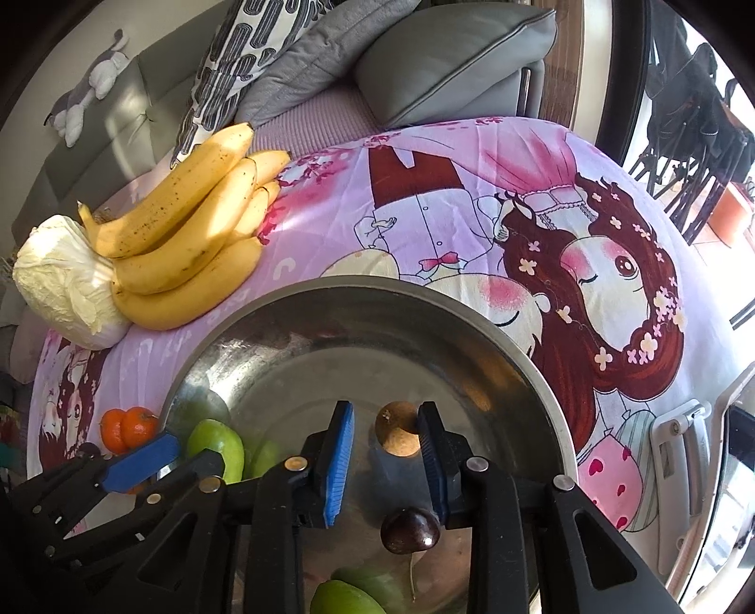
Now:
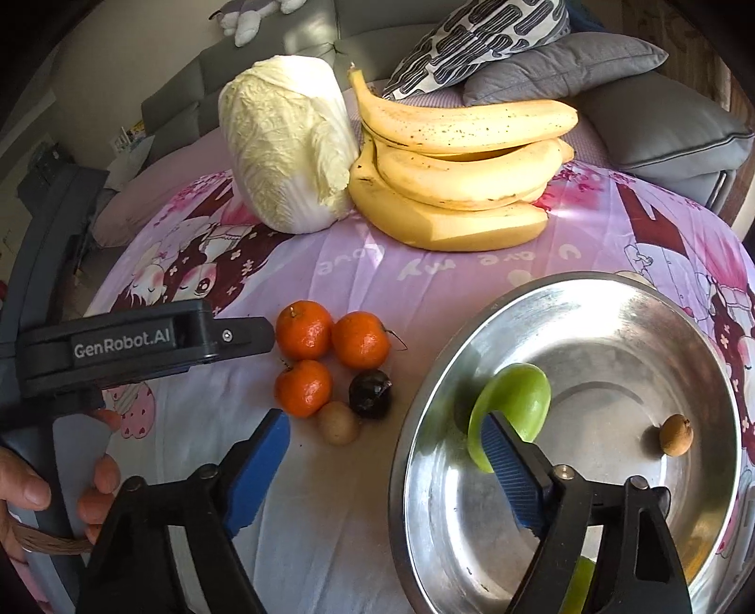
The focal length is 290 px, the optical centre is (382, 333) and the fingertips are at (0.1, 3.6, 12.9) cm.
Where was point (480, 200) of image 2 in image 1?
[177, 274]
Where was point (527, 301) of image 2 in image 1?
[203, 359]
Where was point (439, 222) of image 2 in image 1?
[165, 305]
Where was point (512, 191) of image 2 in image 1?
[199, 250]
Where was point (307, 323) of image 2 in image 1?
[111, 428]
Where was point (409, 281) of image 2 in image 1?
[165, 364]
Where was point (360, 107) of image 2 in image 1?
[92, 240]
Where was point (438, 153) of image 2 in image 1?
[144, 249]
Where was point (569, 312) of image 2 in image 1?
[256, 346]
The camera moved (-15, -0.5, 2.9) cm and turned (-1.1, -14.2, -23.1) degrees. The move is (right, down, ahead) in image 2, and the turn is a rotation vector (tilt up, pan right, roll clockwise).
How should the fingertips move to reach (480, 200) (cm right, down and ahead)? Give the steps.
Match in image 1: (177, 274)
Lens distortion: too large to triangulate
Depth ≈ 18.3 cm
Right of the camera ≈ 6.9 cm
Down from the camera ≈ -9.4 cm
From the fingertips = (right, down, depth) − fingertips = (6.9, -9.4, 18.3) − (0.1, 3.6, 12.9) = (6.8, -13.0, 5.4) cm
Would closing now pinch that exact spot? no
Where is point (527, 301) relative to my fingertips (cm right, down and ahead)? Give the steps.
Match in image 1: (203, 359)
Lens distortion: too large to triangulate
Depth ≈ 14.8 cm
Right of the camera ≈ 8.1 cm
Down from the camera ≈ -1.8 cm
From the fingertips = (right, down, depth) − fingertips = (8.1, -1.8, 14.8) − (0.1, 3.6, 12.9) = (8.0, -5.4, 1.9) cm
Would closing now pinch that exact spot? no
